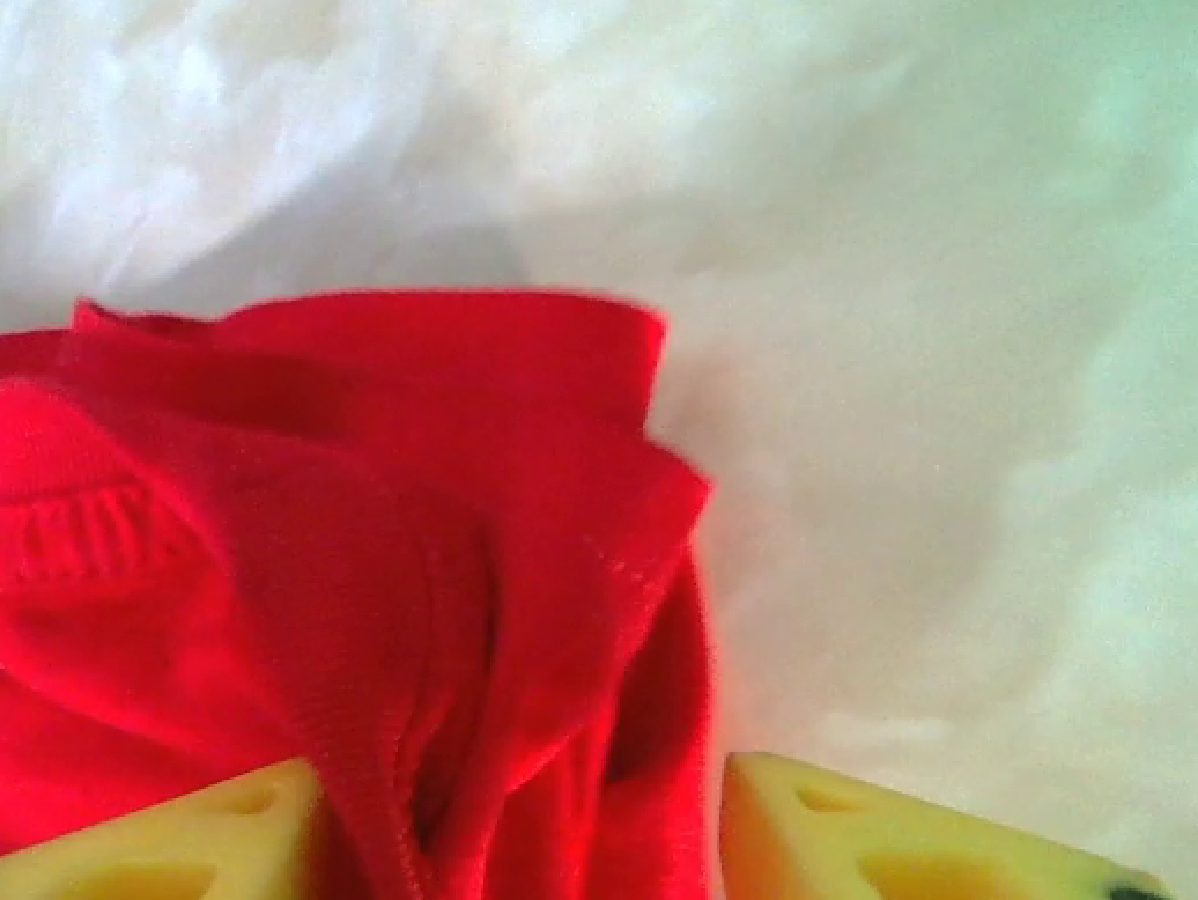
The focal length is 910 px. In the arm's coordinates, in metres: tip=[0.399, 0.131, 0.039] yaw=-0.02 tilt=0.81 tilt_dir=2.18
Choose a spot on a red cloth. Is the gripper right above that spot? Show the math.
Red cloth: pixel (371, 533)
Spot straight below the gripper: (556, 794)
Gap right in the picture ≈ -0.018 m
Gap up in the picture ≈ 0.028 m
Picture right, in the arm's axes = (cos(yaw), sin(yaw)) = (cos(-0.02), sin(-0.02)) = (1.000, -0.020)
Picture up, in the arm's axes = (-sin(yaw), cos(yaw)) = (0.020, 1.000)
Move = gap right × picture right + gap up × picture up = -0.018 × (1.000, -0.020) + 0.028 × (0.020, 1.000) = (-0.017, 0.028) m
Target = tip + move = (0.399, 0.131) + (-0.017, 0.028) = (0.382, 0.159) m
Distance to move = √((-0.017)² + 0.028²) = 0.033 m
Lined up (within 0.02 m)? 0.033 ≥ 0.02, so no
